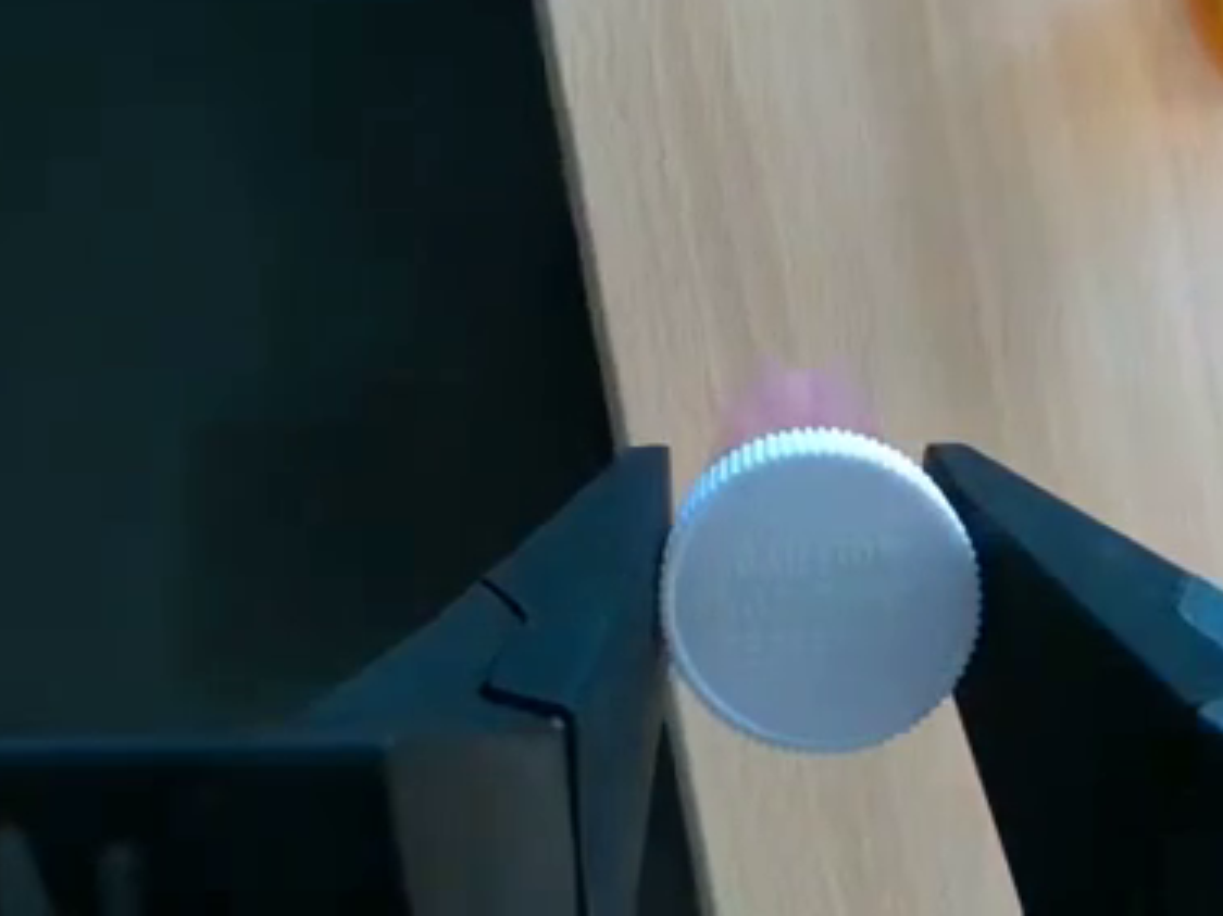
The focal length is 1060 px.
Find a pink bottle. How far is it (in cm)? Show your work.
Pixel: (816, 581)
Edge pixels: (702, 471), (930, 708)
Apparent size = √((930 - 702)² + (708 - 471)²) = 329 px
Actual size ≈ 2.8 cm
Distance = focal length · actual size / apparent size = 1060 · 2.8 / 329 = 9.0 cm
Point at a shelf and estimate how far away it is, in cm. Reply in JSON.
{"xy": [1055, 233], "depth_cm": 19.2}
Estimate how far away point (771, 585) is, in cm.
8.9
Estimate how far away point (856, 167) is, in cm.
18.3
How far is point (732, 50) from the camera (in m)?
0.178
